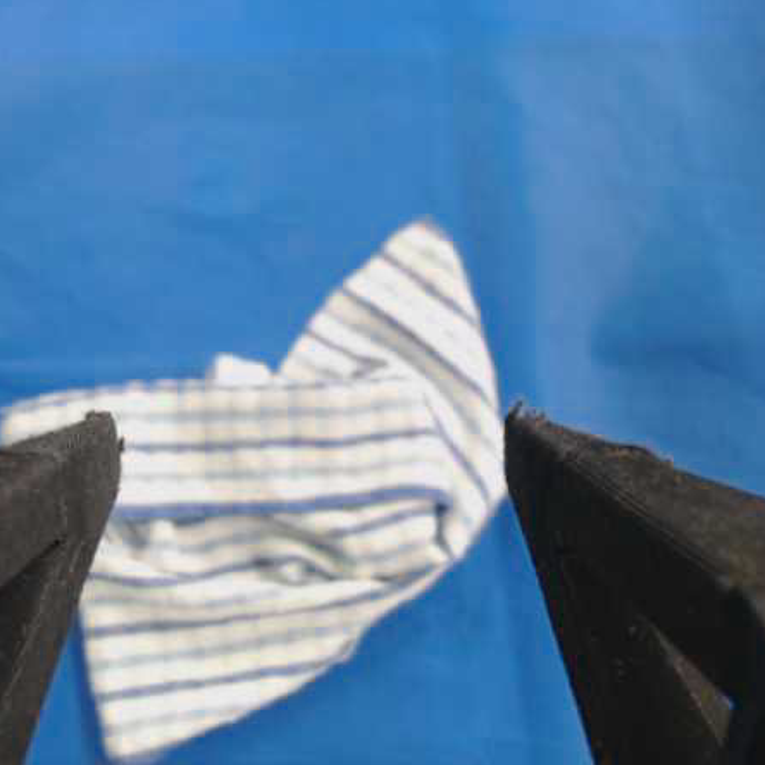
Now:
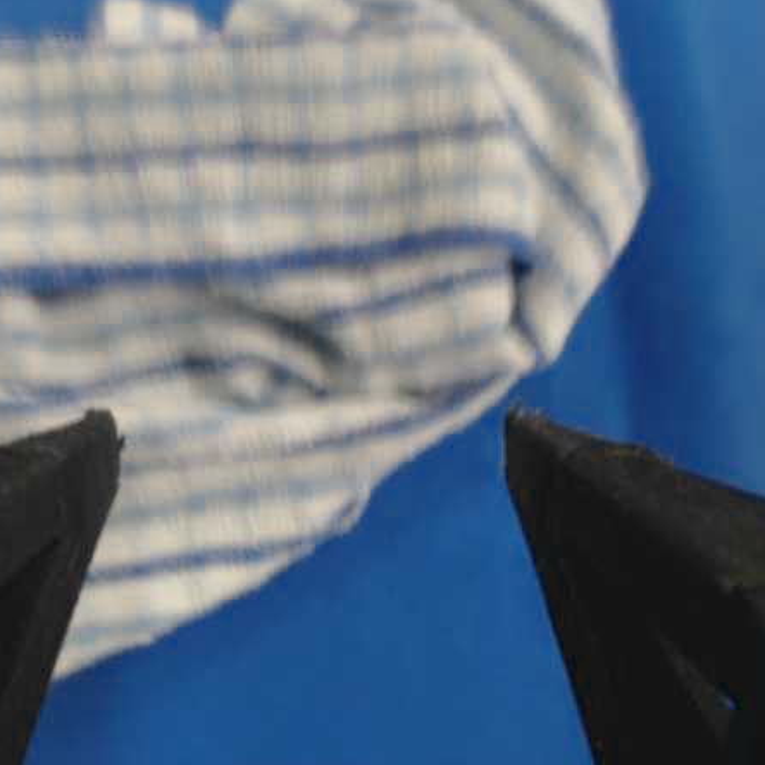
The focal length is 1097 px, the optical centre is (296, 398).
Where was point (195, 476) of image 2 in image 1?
[262, 622]
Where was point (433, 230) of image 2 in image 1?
[394, 485]
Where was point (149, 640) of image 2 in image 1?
[233, 719]
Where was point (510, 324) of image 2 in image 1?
[436, 539]
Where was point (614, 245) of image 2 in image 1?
[492, 498]
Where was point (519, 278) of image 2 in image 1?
[440, 513]
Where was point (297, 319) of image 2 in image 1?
[318, 536]
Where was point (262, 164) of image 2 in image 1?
[302, 450]
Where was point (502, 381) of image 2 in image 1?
[431, 572]
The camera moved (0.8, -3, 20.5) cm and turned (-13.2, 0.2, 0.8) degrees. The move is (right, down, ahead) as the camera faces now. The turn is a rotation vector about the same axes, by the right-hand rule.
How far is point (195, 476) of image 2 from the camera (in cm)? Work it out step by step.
Same point in image 1: (262, 622)
Lens distortion: small
With the camera's turn undone = (262, 622) rotated by (13.2, -0.2, -0.8) degrees = (260, 367)
Parallax in y = 367 - 476 = -109 px
Pixels from centre = 367 - 398 = -31 px
Depth = (focal length * move down - pixels from centre * move ahead) / parallax = (1097 * (-3) - (-31) * 20.5) / (-109) = (-3291 - (-635.5)) / (-109) = -2655.5 / (-109) = 24.4 cm
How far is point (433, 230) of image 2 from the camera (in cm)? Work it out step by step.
Same point in image 1: (394, 485)
Lens distortion: small
With the camera's turn undone = (394, 485) rotated by (13.2, -0.2, -0.8) degrees = (390, 229)
Parallax in x = 390 - 433 = -43 px
Pixels from centre = 390 - 296 = 94 px
Depth = (focal length * move right - pixels from centre * move ahead) / parallax = (1097 * 0.8 - 94 * 20.5) / (-43) = (877.6 - 1927) / (-43) = -1049.4 / (-43) = 24.4 cm
